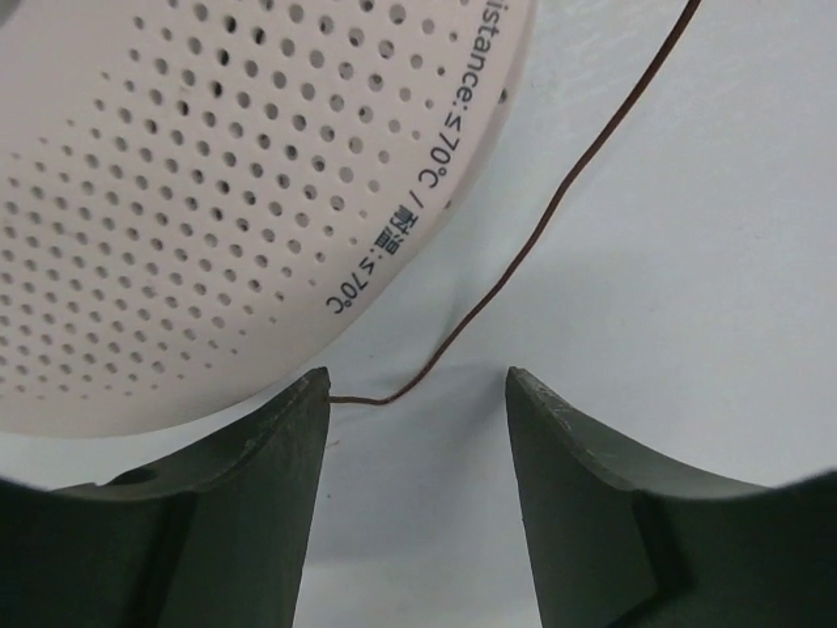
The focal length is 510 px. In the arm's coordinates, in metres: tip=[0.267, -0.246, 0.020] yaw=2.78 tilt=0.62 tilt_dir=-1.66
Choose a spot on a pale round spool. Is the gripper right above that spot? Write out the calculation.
Pale round spool: pixel (196, 196)
Spot straight below the gripper: (419, 363)
Error right in the picture ~ -0.023 m
Error up in the picture ~ 0.054 m
Picture right, in the arm's axes = (cos(yaw), sin(yaw)) = (cos(2.78), sin(2.78)) = (-0.935, 0.354)
Picture up, in the arm's axes = (-sin(yaw), cos(yaw)) = (-0.354, -0.935)
Move = error right * picture right + error up * picture up = -0.023 * (-0.935, 0.354) + 0.054 * (-0.354, -0.935) = (0.002, -0.059) m
Target = tip + move = (0.267, -0.246) + (0.002, -0.059) = (0.269, -0.305) m
Length of the move = sqrt(0.002**2 + (-0.059)**2) = 0.059 m
Lined up (within 0.02 m)? 0.059 >= 0.02, so no
